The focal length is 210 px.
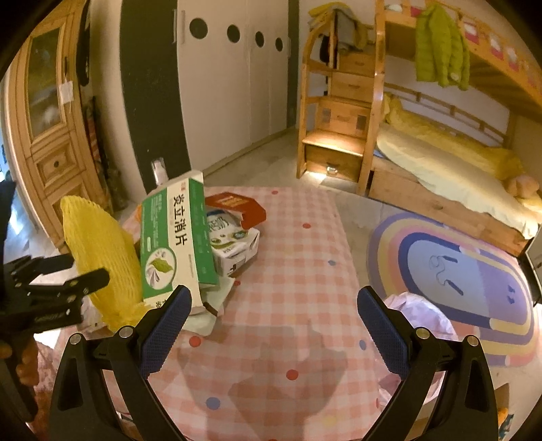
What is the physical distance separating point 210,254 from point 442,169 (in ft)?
4.286

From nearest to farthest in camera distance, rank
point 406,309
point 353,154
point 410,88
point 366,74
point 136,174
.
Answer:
1. point 406,309
2. point 136,174
3. point 353,154
4. point 366,74
5. point 410,88

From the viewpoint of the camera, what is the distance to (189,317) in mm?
190

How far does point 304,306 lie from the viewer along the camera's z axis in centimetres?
24.6

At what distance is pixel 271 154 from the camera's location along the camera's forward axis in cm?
181.3

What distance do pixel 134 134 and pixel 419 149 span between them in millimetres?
1674

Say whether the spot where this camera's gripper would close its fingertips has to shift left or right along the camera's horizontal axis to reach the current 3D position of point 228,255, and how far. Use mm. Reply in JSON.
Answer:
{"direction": "left", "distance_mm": 51}

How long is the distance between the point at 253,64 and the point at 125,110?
3.962 feet

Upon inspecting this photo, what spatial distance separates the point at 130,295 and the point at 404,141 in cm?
151.0

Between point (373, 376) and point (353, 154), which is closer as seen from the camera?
point (373, 376)

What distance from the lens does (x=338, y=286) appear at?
0.895ft

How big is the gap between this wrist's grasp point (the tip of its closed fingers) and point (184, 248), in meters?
0.117

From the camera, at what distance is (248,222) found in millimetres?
269

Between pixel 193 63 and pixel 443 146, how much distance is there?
2.167 m

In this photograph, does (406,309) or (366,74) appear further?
(366,74)

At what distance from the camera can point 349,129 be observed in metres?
1.356

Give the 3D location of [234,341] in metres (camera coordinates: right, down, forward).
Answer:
(-0.045, 0.124, 0.210)

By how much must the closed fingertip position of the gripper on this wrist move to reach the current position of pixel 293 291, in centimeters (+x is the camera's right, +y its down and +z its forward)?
(2.4, 4.3, 13.4)

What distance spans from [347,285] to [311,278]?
0.176 ft

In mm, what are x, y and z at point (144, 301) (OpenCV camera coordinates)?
(-143, 77, 189)

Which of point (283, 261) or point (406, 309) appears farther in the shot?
point (406, 309)

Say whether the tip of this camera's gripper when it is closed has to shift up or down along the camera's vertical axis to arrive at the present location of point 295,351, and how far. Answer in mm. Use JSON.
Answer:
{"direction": "down", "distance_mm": 96}

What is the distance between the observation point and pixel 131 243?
0.812ft

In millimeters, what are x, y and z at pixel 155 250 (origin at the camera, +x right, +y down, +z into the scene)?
(-133, 22, 209)

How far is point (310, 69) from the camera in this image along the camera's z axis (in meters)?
1.002

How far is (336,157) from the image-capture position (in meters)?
1.335

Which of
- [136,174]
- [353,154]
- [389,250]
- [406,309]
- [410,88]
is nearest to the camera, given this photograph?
[406,309]
